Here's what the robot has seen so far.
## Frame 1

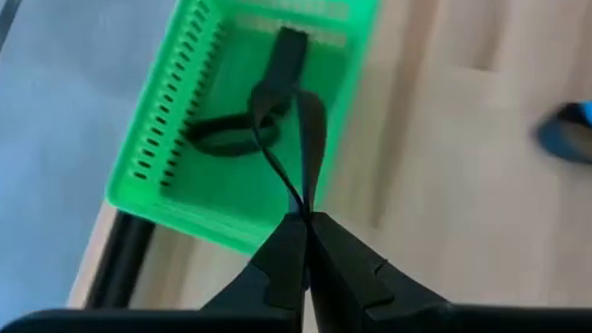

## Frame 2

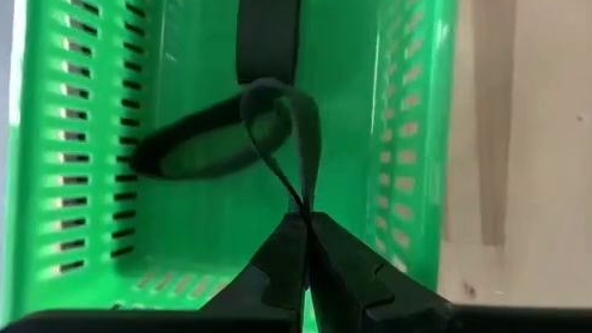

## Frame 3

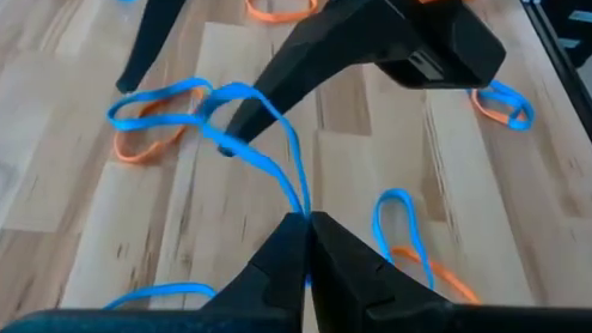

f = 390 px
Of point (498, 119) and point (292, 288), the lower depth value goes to point (292, 288).
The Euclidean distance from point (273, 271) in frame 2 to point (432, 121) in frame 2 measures 46 mm.
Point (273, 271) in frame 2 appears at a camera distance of 70 mm.
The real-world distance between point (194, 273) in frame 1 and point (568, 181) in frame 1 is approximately 227 mm.
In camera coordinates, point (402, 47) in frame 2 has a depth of 112 mm.
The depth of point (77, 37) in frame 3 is 285 mm.
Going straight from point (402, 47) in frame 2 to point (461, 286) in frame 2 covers 84 mm.
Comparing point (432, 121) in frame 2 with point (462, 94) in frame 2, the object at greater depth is point (462, 94) in frame 2.
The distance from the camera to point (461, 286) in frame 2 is 137 mm.
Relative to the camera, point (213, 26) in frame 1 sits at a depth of 250 mm.
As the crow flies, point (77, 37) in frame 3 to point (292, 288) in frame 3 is 301 mm.
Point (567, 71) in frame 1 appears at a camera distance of 236 mm.
